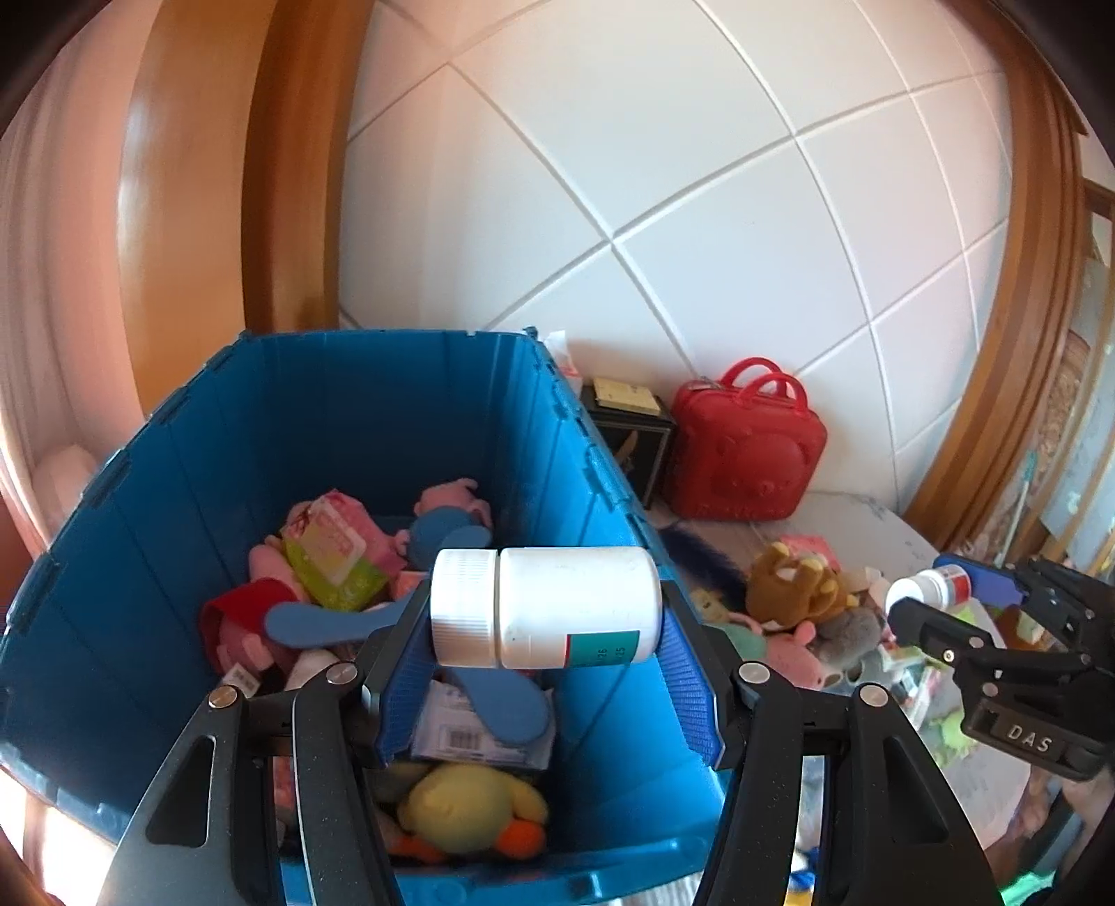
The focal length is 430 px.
### Is the breadth of the white bottle seen at (520, 608) smaller than 50 mm?
Yes.

### Can you tell how far the white bottle seen at (520, 608) is from the camera, in millimeters? Just the number.
97

### How much distance separates the camera from the blue container, in millimeters? Just the number.
196

### What's the distance between the blue container seen at (617, 819) and the white bottle seen at (520, 608), in millimeters? Just the number.
208

